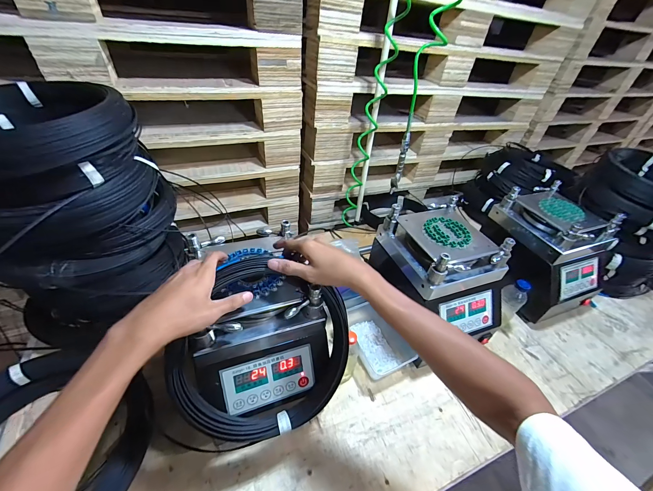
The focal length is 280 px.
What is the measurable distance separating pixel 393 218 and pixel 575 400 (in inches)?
24.19

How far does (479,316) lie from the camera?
2.110 feet

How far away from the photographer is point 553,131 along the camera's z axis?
1642 mm

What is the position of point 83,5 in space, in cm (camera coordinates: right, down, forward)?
(-49.6, -48.9, 56.9)

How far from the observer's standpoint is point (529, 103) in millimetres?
1265

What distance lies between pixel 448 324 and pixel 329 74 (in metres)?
0.776

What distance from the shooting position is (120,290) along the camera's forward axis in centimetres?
57.4

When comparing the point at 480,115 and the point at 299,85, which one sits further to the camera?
the point at 480,115

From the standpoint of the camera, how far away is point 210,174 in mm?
873

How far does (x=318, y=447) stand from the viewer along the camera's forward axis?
536 mm

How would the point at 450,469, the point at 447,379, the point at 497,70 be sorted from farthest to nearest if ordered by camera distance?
the point at 497,70
the point at 450,469
the point at 447,379

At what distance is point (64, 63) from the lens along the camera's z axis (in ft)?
2.002

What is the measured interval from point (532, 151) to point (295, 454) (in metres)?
1.613

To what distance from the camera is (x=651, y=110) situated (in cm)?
180.3

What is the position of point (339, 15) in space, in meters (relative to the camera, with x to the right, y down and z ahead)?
(0.035, -0.627, 0.762)

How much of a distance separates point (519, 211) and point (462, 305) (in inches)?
15.39

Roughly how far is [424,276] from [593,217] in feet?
2.081

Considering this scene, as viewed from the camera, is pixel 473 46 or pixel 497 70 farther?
pixel 497 70

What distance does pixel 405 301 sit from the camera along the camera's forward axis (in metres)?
0.384

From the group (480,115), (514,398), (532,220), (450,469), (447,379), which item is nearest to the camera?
(514,398)

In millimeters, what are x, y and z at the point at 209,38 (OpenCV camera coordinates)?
(-283, -499, 674)

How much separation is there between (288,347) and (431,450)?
0.364m
